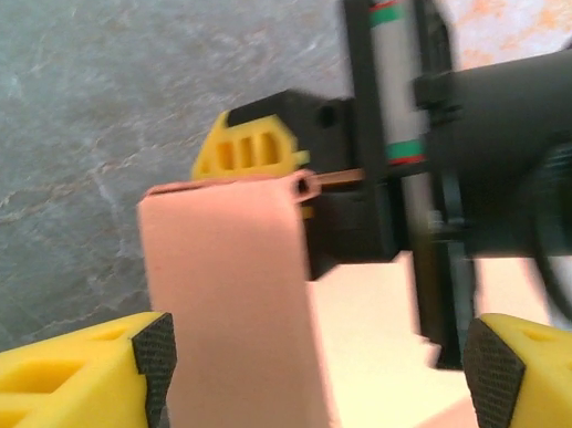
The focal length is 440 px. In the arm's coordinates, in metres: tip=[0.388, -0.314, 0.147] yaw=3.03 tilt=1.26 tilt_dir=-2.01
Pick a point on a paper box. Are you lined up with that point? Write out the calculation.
Paper box: pixel (235, 304)
Going straight down, the gripper lands at: (293, 343)
Gap right in the image ≈ -0.011 m
Gap up in the image ≈ 0.008 m
Image right, in the arm's axes = (cos(yaw), sin(yaw)) = (cos(3.03), sin(3.03)) = (-0.994, 0.111)
Image up, in the arm's axes = (-sin(yaw), cos(yaw)) = (-0.111, -0.994)
Move = gap right × image right + gap up × image up = -0.011 × (-0.994, 0.111) + 0.008 × (-0.111, -0.994) = (0.010, -0.009) m
Goal = tip + move = (0.388, -0.314) + (0.010, -0.009) = (0.398, -0.323) m
Distance to move = √(0.010² + (-0.009)²) = 0.013 m
Lined up (within 0.02 m)? 0.013 < 0.02, so yes
